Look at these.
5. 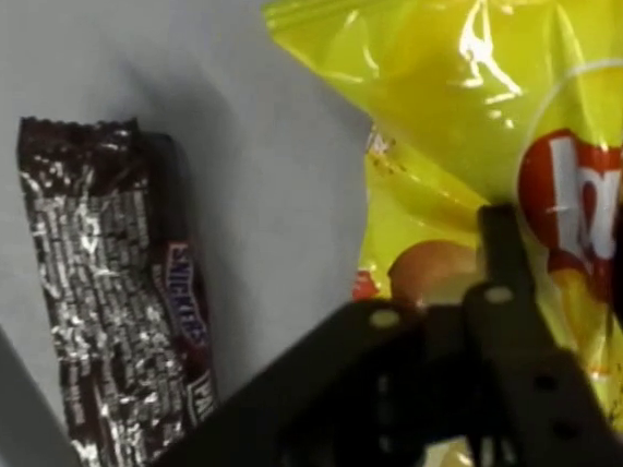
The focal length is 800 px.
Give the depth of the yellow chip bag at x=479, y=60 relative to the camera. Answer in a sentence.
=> The yellow chip bag at x=479, y=60 sits 14.8 cm from the camera.
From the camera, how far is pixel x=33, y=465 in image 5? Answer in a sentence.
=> From where the picture was taken, pixel x=33, y=465 in image 5 is about 23.5 cm away.
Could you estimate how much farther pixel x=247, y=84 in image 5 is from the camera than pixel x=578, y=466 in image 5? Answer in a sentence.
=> The depth of pixel x=247, y=84 in image 5 exceeds that of pixel x=578, y=466 in image 5 by 13.2 cm.
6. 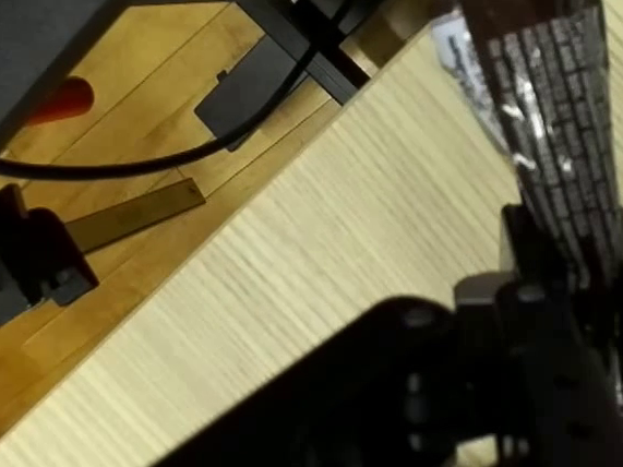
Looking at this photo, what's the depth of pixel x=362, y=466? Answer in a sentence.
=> In camera coordinates, pixel x=362, y=466 has a depth of 11.1 cm.
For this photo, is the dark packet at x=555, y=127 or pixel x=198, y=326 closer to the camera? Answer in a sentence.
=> Between the dark packet at x=555, y=127 and pixel x=198, y=326, the one more in the foreground is the dark packet at x=555, y=127.
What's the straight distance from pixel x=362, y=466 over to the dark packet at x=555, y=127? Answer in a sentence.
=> The dark packet at x=555, y=127 lies at a distance from pixel x=362, y=466 of about 6.6 cm.
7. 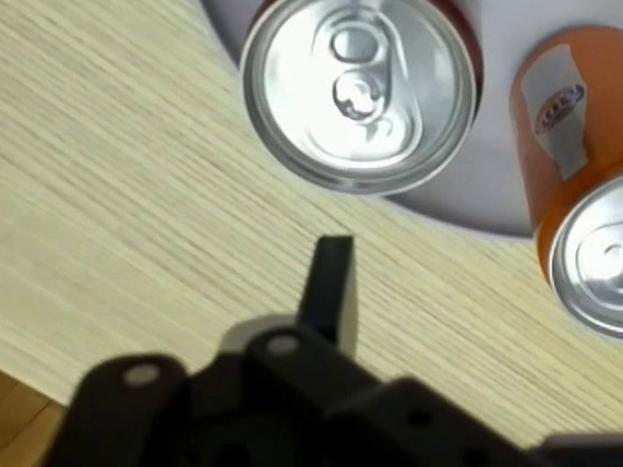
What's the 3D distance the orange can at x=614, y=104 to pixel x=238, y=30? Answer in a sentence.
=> In the real scene, the orange can at x=614, y=104 and pixel x=238, y=30 are separated by 13.2 cm, point to point.
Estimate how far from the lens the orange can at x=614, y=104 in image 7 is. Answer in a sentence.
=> The orange can at x=614, y=104 in image 7 lies at roughly 20.6 cm from the camera.
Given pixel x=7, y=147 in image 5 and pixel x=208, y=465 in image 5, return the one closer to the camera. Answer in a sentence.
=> Between pixel x=7, y=147 in image 5 and pixel x=208, y=465 in image 5, the one closer to the camera is pixel x=208, y=465 in image 5.
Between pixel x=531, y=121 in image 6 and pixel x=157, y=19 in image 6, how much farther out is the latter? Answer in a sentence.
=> The offset in depth of pixel x=157, y=19 in image 6 relative to pixel x=531, y=121 in image 6 is 94.4 cm.
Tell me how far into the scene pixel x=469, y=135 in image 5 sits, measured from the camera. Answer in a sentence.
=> From the lens, pixel x=469, y=135 in image 5 is about 15.3 cm away.
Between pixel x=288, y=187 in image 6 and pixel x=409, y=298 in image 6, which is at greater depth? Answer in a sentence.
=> Of pixel x=288, y=187 in image 6 and pixel x=409, y=298 in image 6, the one with the larger depth is pixel x=288, y=187 in image 6.
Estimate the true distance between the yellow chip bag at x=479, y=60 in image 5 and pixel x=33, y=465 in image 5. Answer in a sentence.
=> The distance separating the yellow chip bag at x=479, y=60 in image 5 and pixel x=33, y=465 in image 5 is roughly 16.8 cm.
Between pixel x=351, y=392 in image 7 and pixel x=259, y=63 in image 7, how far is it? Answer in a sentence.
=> Taking depth into account, pixel x=259, y=63 in image 7 and pixel x=351, y=392 in image 7 are 10.0 cm apart.
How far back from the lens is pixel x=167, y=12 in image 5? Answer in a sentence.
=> Relative to the camera, pixel x=167, y=12 in image 5 sits at a depth of 21.1 cm.
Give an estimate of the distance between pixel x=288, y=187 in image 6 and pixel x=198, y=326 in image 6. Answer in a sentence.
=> As the crow flies, pixel x=288, y=187 in image 6 to pixel x=198, y=326 in image 6 is 6.1 cm.
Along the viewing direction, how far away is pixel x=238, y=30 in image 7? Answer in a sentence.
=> Pixel x=238, y=30 in image 7 sits 27.5 cm from the camera.
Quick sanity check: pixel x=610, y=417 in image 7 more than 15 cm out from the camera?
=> yes
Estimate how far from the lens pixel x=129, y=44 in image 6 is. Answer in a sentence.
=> Pixel x=129, y=44 in image 6 lies at roughly 110.5 cm from the camera.
